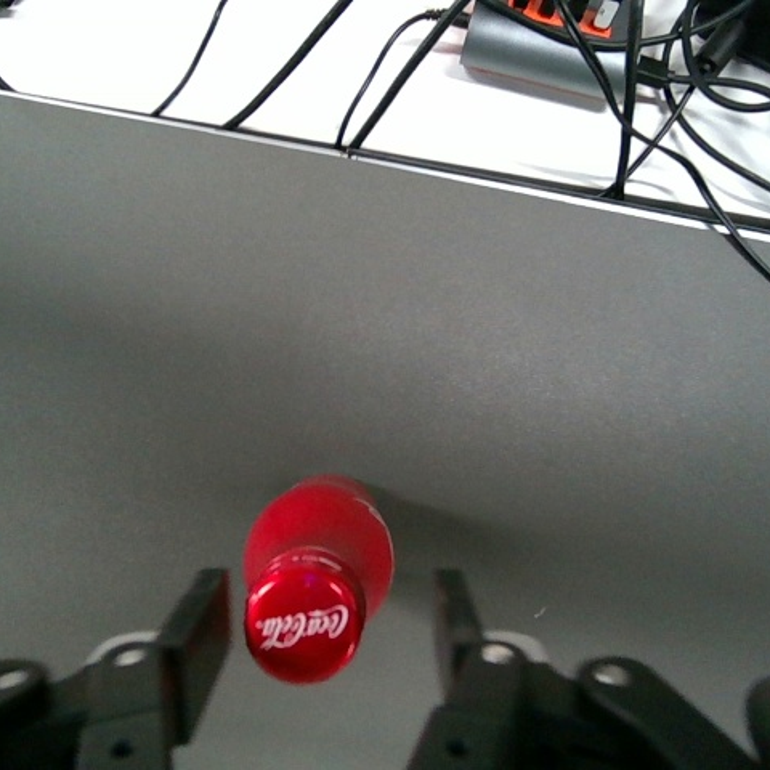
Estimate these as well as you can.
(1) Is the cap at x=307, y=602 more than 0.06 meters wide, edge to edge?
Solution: no
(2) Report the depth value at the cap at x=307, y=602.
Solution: about 0.140 meters
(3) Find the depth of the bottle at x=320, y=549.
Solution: about 0.153 meters
